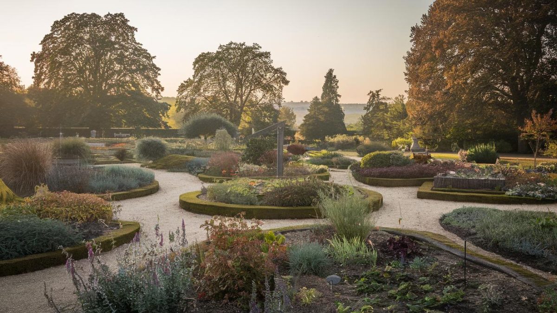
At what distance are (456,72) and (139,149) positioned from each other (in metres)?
18.9

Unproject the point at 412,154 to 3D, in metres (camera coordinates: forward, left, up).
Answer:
(22.39, -7.02, 0.12)

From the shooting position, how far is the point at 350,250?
513 centimetres

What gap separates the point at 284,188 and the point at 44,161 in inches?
247

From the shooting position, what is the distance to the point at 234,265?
13.0ft

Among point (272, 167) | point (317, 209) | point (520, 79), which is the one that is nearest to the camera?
point (317, 209)

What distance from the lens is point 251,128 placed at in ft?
150

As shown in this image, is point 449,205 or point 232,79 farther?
point 232,79

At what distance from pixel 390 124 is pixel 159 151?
83.9 feet

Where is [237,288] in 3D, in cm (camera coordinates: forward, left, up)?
(390, 38, -120)

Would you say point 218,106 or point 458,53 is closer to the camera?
point 458,53

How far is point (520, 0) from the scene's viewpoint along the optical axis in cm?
2561

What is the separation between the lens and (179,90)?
45281 millimetres

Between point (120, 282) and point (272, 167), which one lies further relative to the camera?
point (272, 167)

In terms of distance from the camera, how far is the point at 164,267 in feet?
12.7

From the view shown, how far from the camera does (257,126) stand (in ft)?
146

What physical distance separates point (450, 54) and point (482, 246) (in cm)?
2429

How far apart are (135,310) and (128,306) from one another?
8cm

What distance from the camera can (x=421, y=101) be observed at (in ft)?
98.6

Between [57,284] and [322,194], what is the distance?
3776 millimetres

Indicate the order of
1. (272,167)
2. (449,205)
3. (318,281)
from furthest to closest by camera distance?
(272,167) → (449,205) → (318,281)

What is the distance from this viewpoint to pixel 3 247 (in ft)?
18.1

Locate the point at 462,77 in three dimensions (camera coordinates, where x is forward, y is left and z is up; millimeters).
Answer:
(26219, -11305, 4847)
